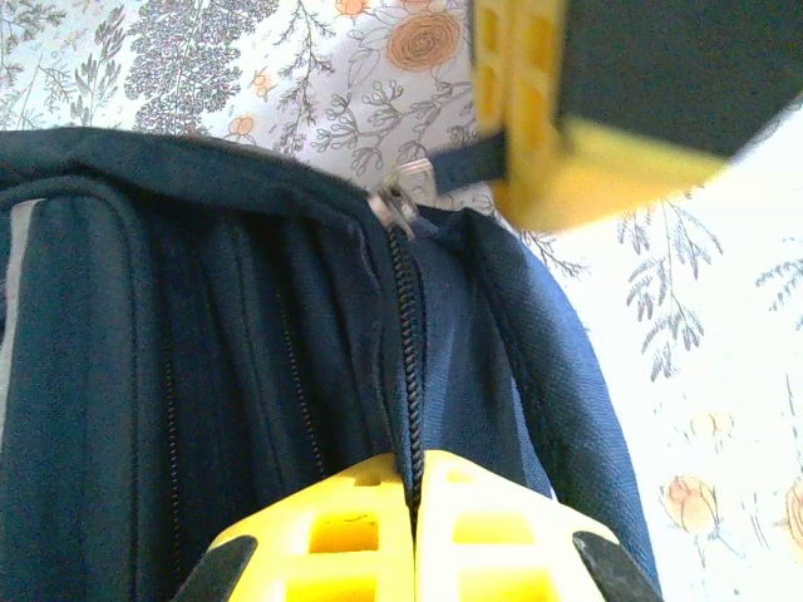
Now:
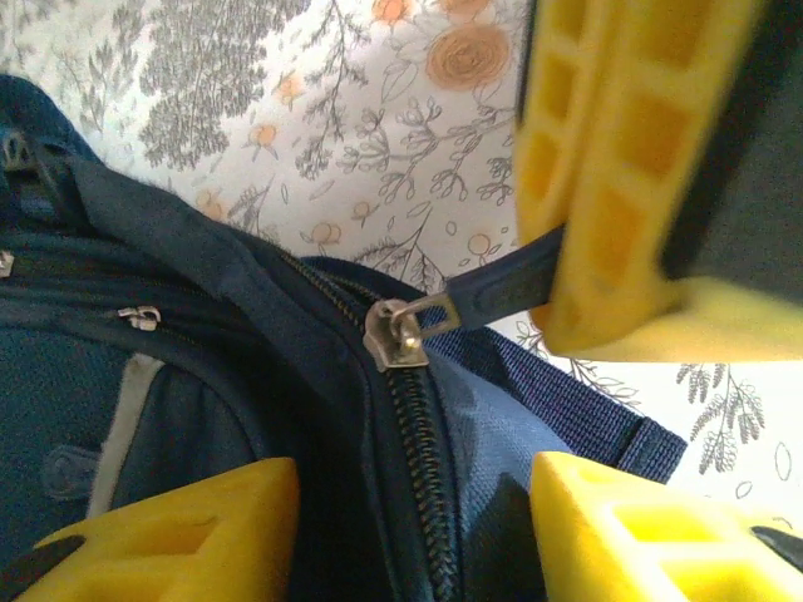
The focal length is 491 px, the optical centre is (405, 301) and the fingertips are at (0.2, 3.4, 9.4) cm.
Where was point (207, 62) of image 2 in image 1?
[186, 64]
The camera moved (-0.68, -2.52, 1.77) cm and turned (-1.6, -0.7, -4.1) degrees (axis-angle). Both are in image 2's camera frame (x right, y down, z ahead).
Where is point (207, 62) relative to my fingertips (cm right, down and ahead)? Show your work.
In image 1: (186, 64)
Lens distortion: small
Corrected for the turn = (186, 64) rotated by (1.6, 0.7, 4.1) degrees = (208, 33)
Shift in y = 33 - 62 = -29 px
Pixels from centre = 33 - 301 = -268 px
Depth = (focal length * move down - pixels from centre * move ahead) / shift = (491 * (-2.52) - (-268) * 1.77) / (-29) = (-1237.32 - (-474.36)) / (-29) = -762.96 / (-29) = 26.3 cm
Right of the camera ≈ -10.8 cm
Down from the camera ≈ -13.1 cm
From the fingertips = (right, down, depth) - fingertips = (-10.8, -13.1, 26.3) - (0.2, 3.4, 9.4) = (-11.0, -16.5, 16.9) cm
If I closed now, would that point be between the fingertips? no
